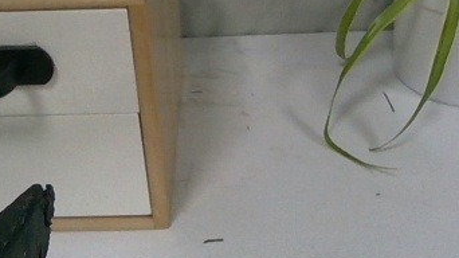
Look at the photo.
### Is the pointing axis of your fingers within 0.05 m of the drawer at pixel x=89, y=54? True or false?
false

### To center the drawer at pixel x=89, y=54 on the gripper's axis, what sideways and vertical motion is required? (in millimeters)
left 82, down 95

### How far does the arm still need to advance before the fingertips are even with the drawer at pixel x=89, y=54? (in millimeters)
224

